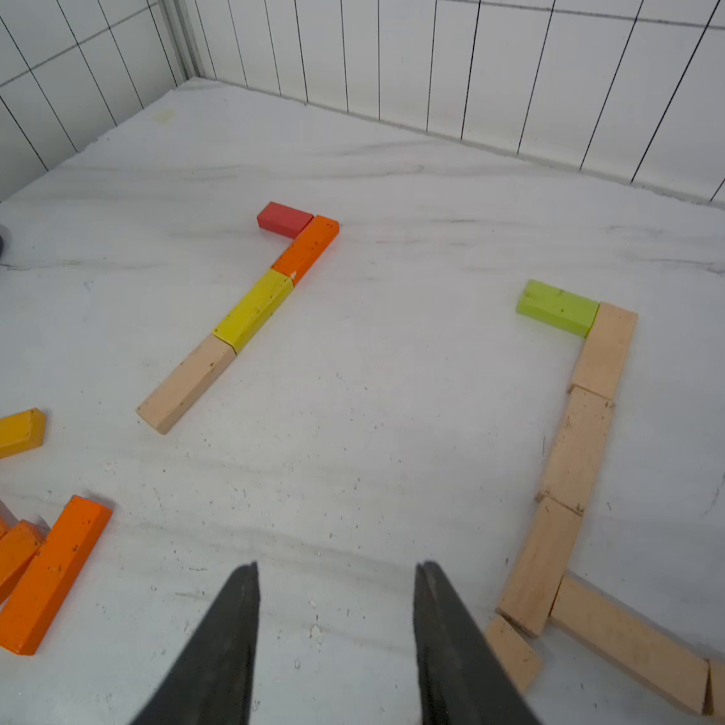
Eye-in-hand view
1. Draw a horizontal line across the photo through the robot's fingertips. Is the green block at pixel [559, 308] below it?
No.
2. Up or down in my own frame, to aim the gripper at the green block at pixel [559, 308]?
For pointing at the green block at pixel [559, 308], the required vertical shift in the gripper's own frame is down.
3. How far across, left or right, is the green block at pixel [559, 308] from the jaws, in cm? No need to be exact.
Something like 19 cm to the right.
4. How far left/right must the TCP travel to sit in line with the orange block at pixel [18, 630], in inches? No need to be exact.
Approximately 8 in to the left.
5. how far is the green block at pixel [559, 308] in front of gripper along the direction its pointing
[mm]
That'd be 282 mm.
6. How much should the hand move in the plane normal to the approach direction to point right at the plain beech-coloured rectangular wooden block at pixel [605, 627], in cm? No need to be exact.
Move 15 cm to the right and 15 cm down.
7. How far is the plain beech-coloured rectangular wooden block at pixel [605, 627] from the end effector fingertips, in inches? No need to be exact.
9 in.
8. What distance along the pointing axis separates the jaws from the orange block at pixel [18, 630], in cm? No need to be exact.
10 cm from the fingertips.
